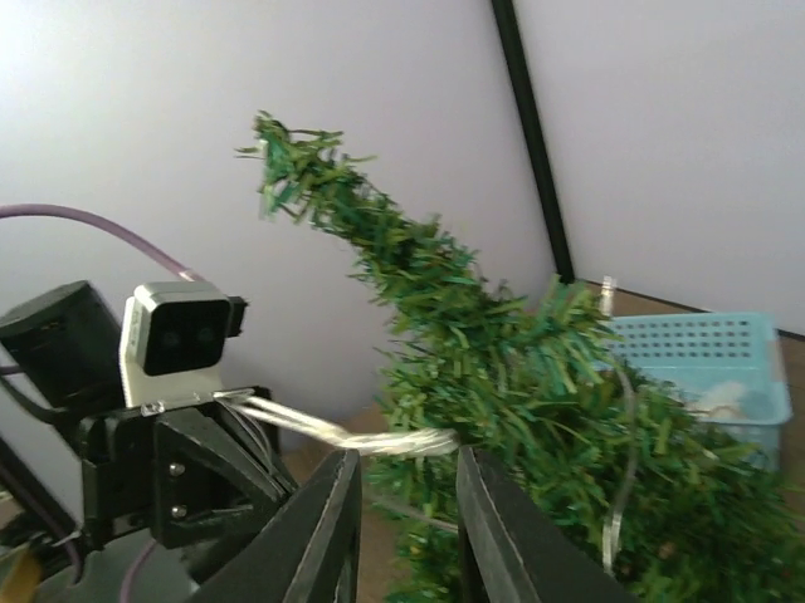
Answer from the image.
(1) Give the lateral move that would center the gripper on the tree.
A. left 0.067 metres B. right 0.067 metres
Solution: B.
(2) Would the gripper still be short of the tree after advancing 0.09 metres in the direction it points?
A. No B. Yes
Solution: A.
